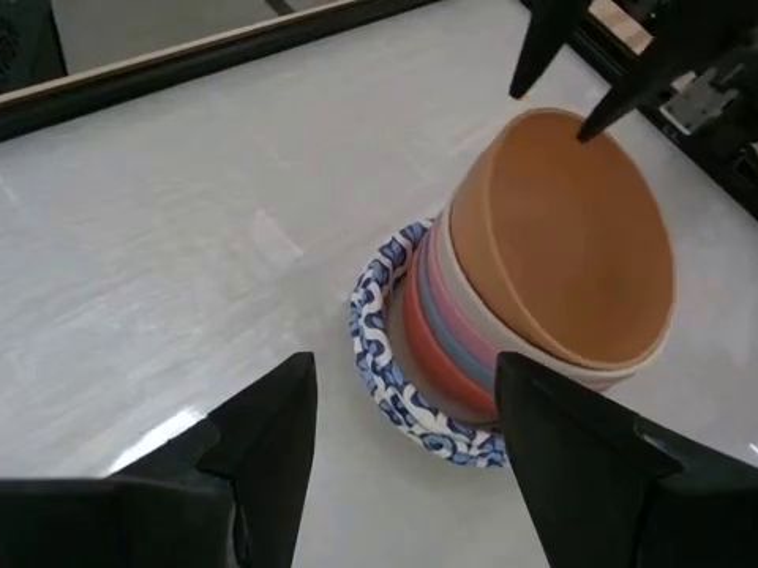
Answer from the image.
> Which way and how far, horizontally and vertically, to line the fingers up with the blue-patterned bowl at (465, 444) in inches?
1.8 inches right, 4.4 inches down.
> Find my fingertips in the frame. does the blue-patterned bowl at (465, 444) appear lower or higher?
Lower.
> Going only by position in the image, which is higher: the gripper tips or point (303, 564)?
The gripper tips.
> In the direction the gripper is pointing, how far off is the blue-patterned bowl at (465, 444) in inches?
About 4.9 inches.
